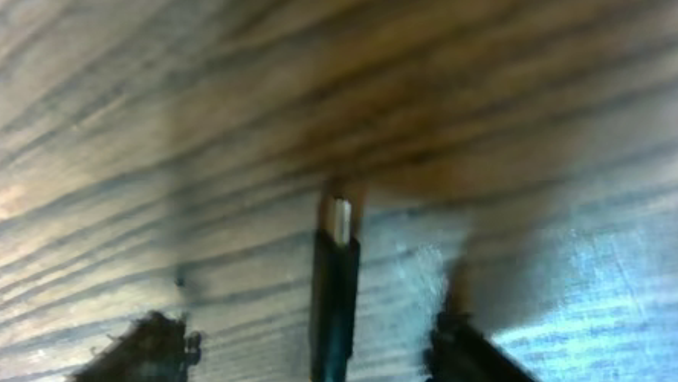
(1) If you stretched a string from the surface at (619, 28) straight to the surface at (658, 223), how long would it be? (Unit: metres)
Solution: 0.033 m.
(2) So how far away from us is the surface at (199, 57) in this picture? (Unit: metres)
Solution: 0.080 m.
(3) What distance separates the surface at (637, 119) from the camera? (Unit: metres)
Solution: 0.075 m.
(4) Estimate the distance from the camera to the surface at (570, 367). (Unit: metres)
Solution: 0.100 m.
